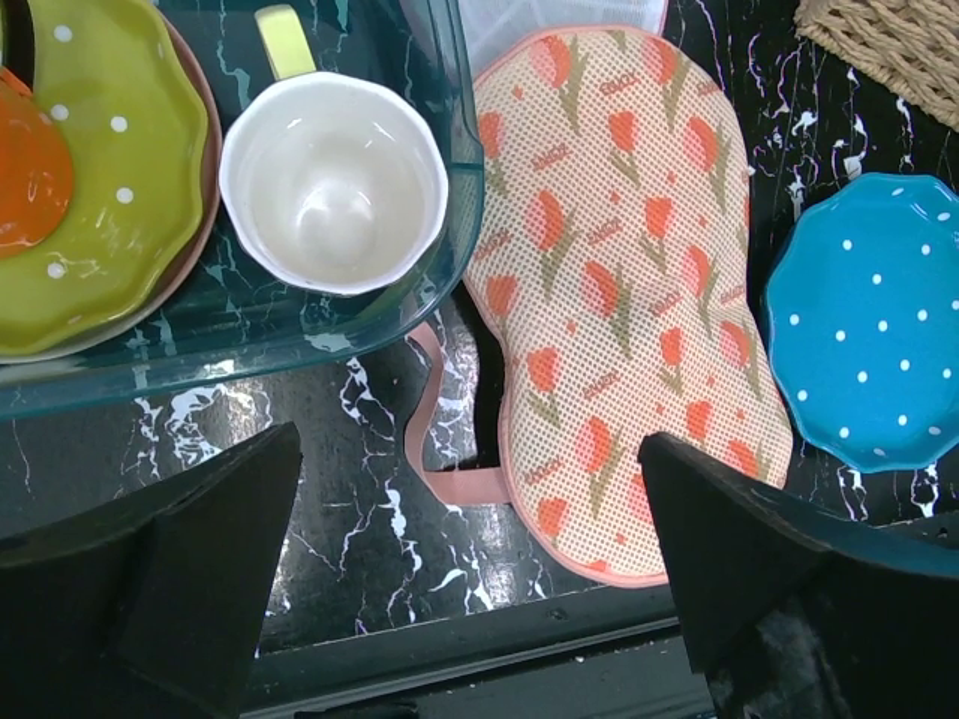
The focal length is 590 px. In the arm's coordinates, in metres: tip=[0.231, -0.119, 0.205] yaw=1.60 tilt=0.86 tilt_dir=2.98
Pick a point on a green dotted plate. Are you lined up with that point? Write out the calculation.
Green dotted plate: pixel (105, 167)
Going straight down, the gripper lands at: (405, 389)
Gap right in the image ≈ -0.149 m
Gap up in the image ≈ 0.110 m
Image right, in the arm's axes = (cos(yaw), sin(yaw)) = (cos(1.60), sin(1.60)) = (-0.029, 1.000)
Image up, in the arm's axes = (-sin(yaw), cos(yaw)) = (-1.000, -0.029)
Move = gap right × image right + gap up × image up = -0.149 × (-0.029, 1.000) + 0.110 × (-1.000, -0.029) = (-0.106, -0.152) m
New position = tip + move = (0.231, -0.119) + (-0.106, -0.152) = (0.125, -0.271) m
Length of the move = √((-0.106)² + (-0.152)²) = 0.185 m
Lined up (within 0.02 m)? 0.185 ≥ 0.02, so no
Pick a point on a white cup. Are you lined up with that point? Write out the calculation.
White cup: pixel (333, 180)
Going straight down, the gripper lands at: (405, 389)
Gap right in the image ≈ -0.037 m
Gap up in the image ≈ 0.087 m
Image right, in the arm's axes = (cos(yaw), sin(yaw)) = (cos(1.60), sin(1.60)) = (-0.029, 1.000)
Image up, in the arm's axes = (-sin(yaw), cos(yaw)) = (-1.000, -0.029)
Move = gap right × image right + gap up × image up = -0.037 × (-0.029, 1.000) + 0.087 × (-1.000, -0.029) = (-0.086, -0.040) m
New position = tip + move = (0.231, -0.119) + (-0.086, -0.040) = (0.145, -0.159) m
Length of the move = √((-0.086)² + (-0.040)²) = 0.095 m
Lined up (within 0.02 m)? 0.095 ≥ 0.02, so no
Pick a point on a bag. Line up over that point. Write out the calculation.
Bag: pixel (622, 300)
Going straight down, the gripper lands at: (405, 389)
Gap right in the image ≈ 0.112 m
Gap up in the image ≈ 0.051 m
Image right, in the arm's axes = (cos(yaw), sin(yaw)) = (cos(1.60), sin(1.60)) = (-0.029, 1.000)
Image up, in the arm's axes = (-sin(yaw), cos(yaw)) = (-1.000, -0.029)
Move = gap right × image right + gap up × image up = 0.112 × (-0.029, 1.000) + 0.051 × (-1.000, -0.029) = (-0.054, 0.111) m
New position = tip + move = (0.231, -0.119) + (-0.054, 0.111) = (0.177, -0.008) m
Length of the move = √((-0.054)² + 0.111²) = 0.123 m
Lined up before moving (within 0.02 m)? 0.123 ≥ 0.02, so no
